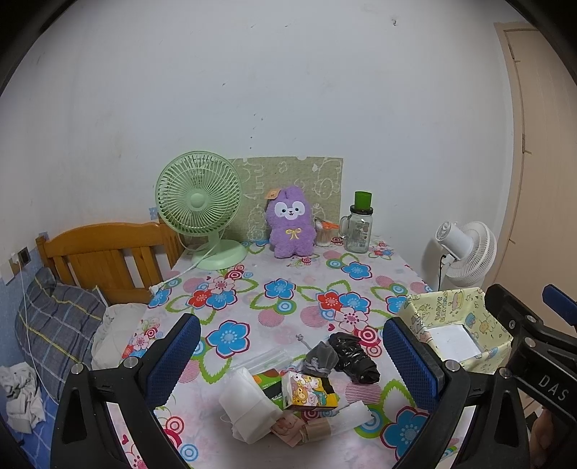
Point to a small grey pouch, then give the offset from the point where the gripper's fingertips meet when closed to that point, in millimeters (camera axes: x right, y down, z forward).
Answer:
(321,359), offset (45, 122, 167)

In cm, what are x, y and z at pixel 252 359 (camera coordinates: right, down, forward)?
(-6.5, 18.0, 33.7)

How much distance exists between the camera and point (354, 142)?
2.172ft

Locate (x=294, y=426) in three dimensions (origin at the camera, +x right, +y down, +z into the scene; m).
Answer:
(0.005, 0.231, 0.227)

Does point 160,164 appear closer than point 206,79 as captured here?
No

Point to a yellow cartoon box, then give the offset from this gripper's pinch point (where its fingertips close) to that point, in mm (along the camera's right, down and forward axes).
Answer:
[458, 328], offset (354, 127, 219)

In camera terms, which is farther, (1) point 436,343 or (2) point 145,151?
(2) point 145,151

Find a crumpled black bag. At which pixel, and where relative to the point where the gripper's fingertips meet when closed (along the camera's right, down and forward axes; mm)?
(355, 357), offset (102, 130, 180)

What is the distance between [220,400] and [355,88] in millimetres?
877

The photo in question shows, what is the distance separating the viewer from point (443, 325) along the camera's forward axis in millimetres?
357

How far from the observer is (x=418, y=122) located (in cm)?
63.1

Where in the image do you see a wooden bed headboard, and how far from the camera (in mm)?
(105, 256), 680 mm

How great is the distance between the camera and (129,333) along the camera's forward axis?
0.454 meters

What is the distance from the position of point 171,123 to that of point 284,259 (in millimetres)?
584

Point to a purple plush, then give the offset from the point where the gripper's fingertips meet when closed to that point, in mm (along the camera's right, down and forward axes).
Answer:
(290, 227), offset (0, -105, 511)

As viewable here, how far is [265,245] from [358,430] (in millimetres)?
605

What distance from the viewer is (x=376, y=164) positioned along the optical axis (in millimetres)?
702

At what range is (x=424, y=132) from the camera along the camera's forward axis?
651 mm

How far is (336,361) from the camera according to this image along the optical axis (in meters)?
0.316

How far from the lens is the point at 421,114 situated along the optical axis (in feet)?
2.017

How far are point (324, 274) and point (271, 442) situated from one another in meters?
0.427

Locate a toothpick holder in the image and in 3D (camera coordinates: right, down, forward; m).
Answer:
(323, 235), at (0.104, -0.055, 0.711)

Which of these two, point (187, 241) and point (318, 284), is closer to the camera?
point (318, 284)
